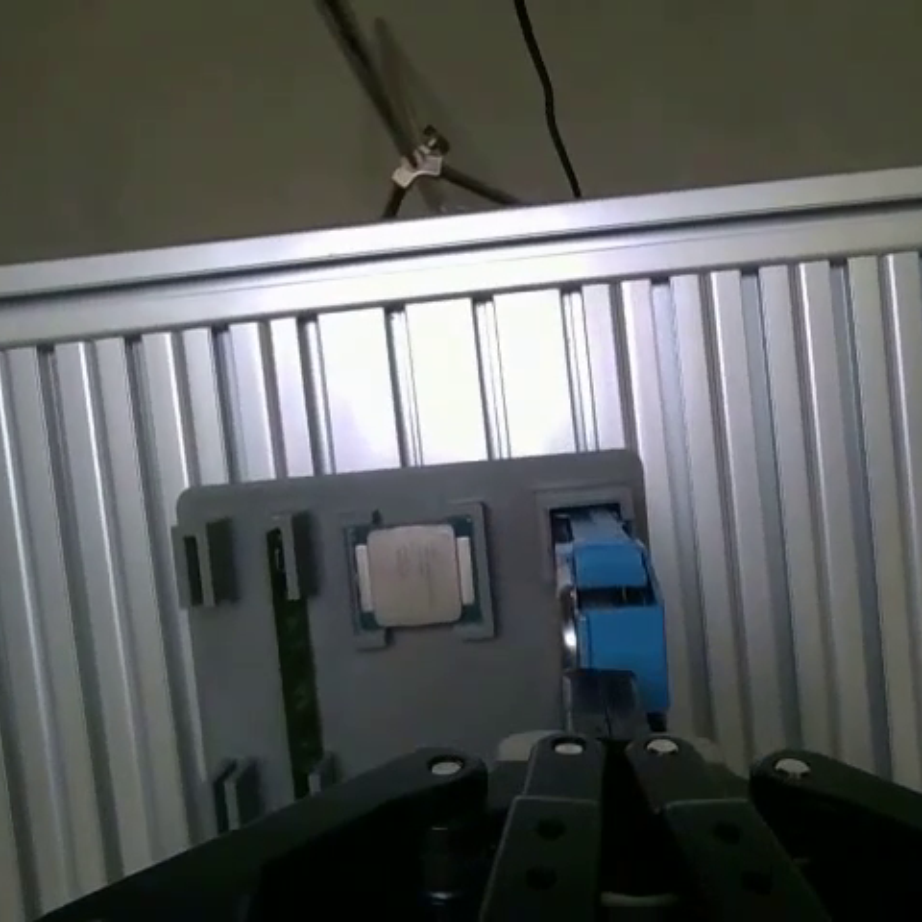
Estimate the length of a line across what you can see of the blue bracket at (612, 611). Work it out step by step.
True size: about 2.2 cm
Endpoints: (575, 621), (661, 600)
Size in the image = sqrt((661 - 575)^2 + (621 - 600)^2) = 89 px
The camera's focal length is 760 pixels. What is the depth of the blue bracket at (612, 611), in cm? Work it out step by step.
Depth = focal length * true size / size in the image = 760 * 2.2 / 89 = 18.8 cm
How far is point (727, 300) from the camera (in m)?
0.33
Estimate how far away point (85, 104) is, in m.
1.06
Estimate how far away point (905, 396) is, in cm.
32.9
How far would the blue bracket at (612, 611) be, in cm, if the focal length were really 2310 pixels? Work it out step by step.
Depth = focal length * true size / size in the image = 2310 * 2.2 / 89 = 57.1 cm
